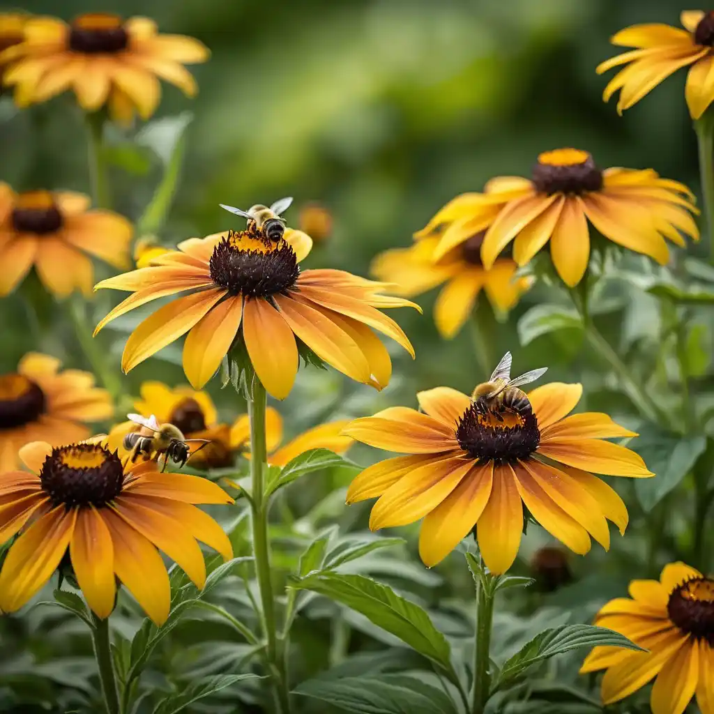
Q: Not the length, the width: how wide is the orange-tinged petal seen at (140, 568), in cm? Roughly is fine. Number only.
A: 1
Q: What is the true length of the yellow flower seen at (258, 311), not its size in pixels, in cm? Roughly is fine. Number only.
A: 8
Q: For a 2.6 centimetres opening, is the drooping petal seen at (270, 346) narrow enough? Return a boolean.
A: True
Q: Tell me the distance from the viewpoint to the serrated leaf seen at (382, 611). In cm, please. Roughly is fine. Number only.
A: 42
